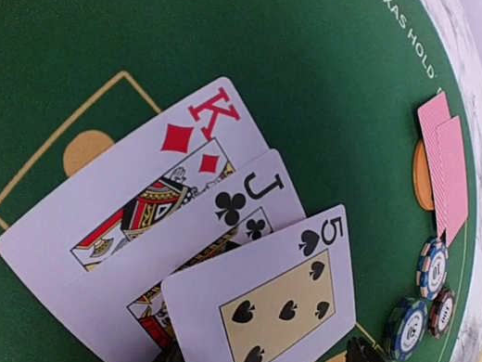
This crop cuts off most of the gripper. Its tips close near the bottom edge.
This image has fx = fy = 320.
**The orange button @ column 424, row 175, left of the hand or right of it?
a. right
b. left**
a

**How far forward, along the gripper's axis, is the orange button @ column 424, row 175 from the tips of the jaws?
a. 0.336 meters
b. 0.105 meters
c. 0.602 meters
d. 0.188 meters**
b

